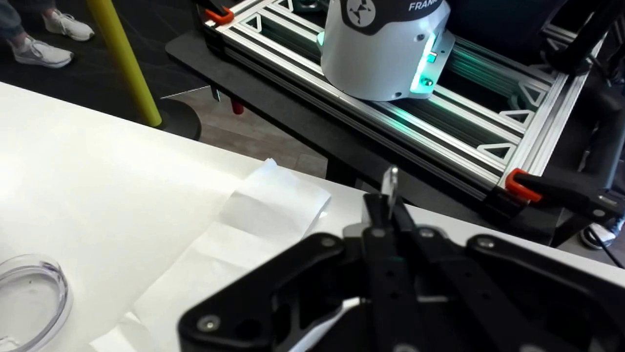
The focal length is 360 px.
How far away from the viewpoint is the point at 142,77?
1.310 m

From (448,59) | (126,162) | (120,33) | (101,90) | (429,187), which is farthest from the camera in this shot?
(101,90)

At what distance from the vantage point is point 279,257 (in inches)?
4.40

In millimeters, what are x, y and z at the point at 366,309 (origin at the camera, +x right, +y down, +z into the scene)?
(13, 33, 88)

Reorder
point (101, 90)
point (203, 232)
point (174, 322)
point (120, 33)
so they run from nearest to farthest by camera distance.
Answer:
point (174, 322)
point (203, 232)
point (120, 33)
point (101, 90)

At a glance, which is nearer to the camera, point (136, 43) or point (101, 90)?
point (101, 90)

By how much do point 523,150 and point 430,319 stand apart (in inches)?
16.50

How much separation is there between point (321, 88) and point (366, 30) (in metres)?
0.102

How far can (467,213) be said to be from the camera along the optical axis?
1.403ft

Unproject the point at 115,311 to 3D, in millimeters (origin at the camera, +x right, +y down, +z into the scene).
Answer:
(-165, 111, 298)

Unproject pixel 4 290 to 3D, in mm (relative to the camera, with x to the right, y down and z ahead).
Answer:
(-261, 95, 302)

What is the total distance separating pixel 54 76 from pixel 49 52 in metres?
0.111

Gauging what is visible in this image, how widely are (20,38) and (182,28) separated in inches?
28.93

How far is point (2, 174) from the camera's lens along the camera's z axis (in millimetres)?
369

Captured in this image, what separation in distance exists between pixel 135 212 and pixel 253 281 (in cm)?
29.9

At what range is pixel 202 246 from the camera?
333mm

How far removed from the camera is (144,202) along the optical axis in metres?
0.359

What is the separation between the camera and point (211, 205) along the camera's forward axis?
0.361 m

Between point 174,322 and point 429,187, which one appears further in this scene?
point 429,187

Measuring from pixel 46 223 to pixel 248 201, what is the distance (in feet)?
0.627

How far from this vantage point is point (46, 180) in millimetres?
368

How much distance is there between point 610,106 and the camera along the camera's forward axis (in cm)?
50.0

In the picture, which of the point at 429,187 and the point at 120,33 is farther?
the point at 120,33
